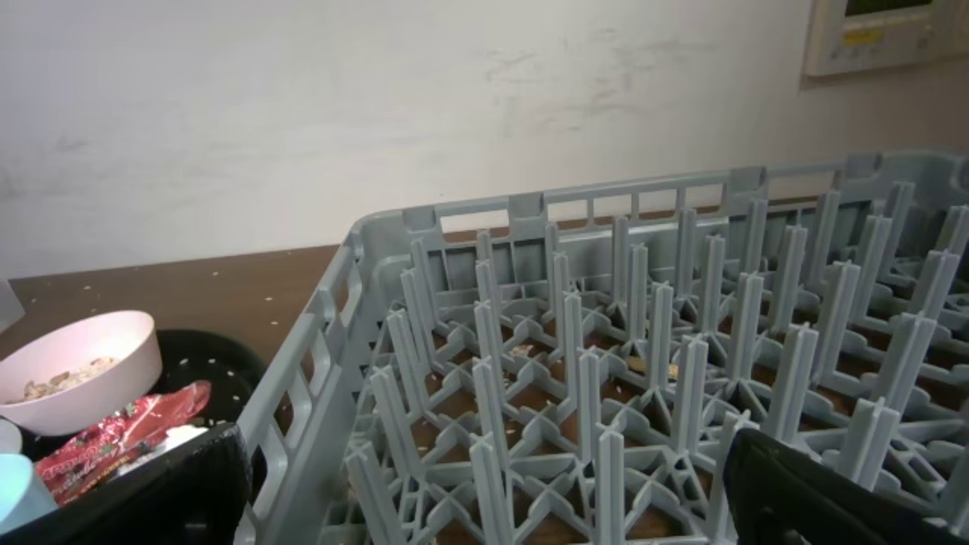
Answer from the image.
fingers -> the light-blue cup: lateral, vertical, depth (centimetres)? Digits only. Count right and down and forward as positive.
[-20.5, +11.6, +8.3]
